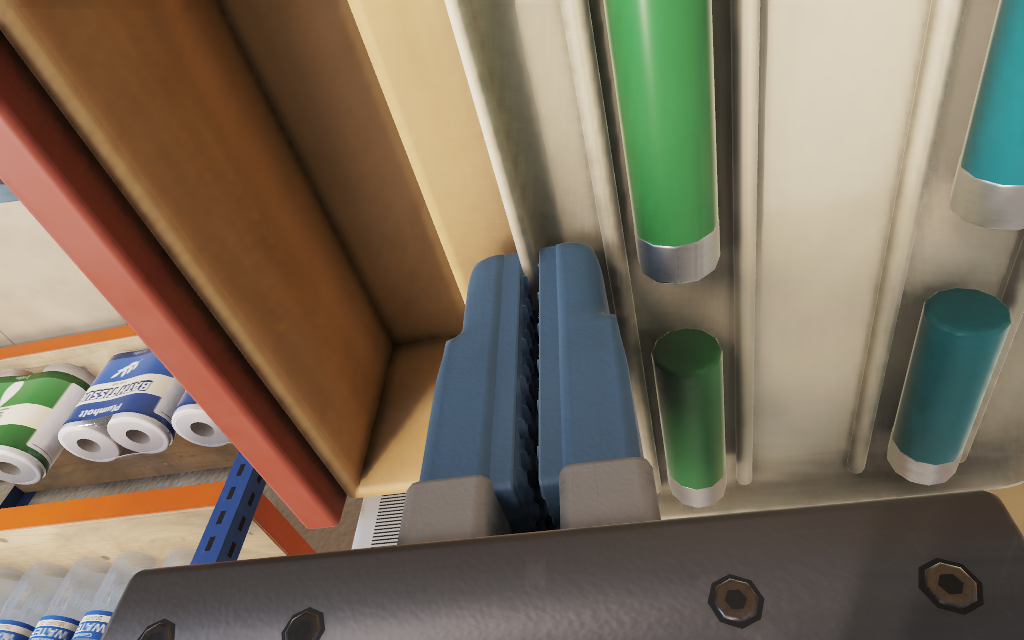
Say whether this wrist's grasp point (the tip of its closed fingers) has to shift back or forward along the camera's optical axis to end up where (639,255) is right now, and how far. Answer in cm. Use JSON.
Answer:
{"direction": "back", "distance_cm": 2.0}

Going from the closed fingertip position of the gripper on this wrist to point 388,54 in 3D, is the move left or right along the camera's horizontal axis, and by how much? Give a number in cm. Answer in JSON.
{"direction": "left", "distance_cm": 2.8}

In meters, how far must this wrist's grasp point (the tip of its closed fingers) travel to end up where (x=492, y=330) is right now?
0.030

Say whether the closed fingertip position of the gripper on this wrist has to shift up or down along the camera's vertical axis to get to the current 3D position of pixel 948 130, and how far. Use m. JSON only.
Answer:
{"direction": "up", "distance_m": 0.032}

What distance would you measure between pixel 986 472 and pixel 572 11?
153 millimetres

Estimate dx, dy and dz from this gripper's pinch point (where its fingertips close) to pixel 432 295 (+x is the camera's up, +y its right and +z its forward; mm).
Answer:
(13, -49, 190)

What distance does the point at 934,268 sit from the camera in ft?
0.406

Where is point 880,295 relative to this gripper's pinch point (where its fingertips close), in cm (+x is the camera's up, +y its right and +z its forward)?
(0.5, 6.6, -0.6)

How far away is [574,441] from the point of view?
0.270ft

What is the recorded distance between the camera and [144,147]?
0.182m

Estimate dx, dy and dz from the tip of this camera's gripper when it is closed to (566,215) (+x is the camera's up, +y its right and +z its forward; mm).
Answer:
(20, 2, -13)

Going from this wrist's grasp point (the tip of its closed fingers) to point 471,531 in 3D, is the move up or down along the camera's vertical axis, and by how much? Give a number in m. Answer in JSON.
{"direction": "down", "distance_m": 0.025}

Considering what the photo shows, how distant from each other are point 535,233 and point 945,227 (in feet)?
0.251

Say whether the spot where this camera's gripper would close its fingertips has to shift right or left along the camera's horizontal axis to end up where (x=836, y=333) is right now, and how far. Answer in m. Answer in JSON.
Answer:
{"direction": "right", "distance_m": 0.062}

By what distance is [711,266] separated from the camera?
108mm

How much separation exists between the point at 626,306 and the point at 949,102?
0.207ft

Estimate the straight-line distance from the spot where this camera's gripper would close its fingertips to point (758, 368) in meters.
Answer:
0.051

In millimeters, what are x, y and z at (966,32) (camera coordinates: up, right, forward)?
(43, 68, 94)

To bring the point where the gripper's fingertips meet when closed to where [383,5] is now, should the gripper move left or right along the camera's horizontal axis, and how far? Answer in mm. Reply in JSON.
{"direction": "left", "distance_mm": 28}

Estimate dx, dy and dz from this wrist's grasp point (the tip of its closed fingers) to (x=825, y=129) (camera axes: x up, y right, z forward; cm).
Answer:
(3.2, 4.5, -2.6)
